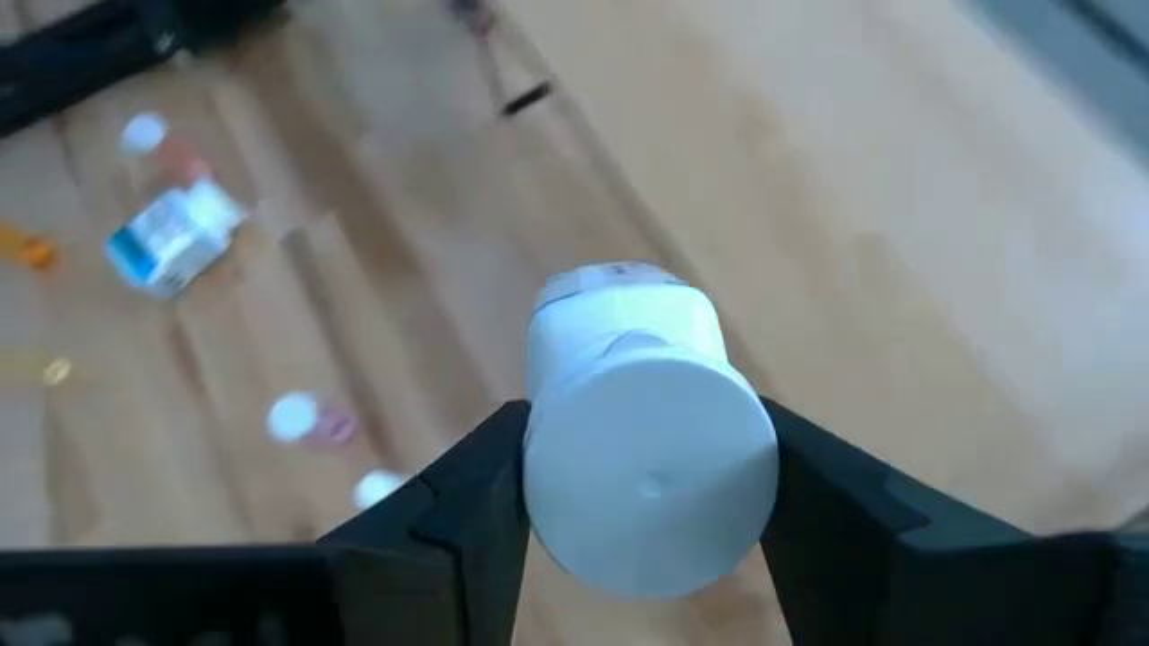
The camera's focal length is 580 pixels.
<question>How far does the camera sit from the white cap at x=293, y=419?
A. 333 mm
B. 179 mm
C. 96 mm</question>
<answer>A</answer>
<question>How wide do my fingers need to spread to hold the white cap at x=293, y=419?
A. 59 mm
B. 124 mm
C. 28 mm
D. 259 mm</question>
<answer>C</answer>
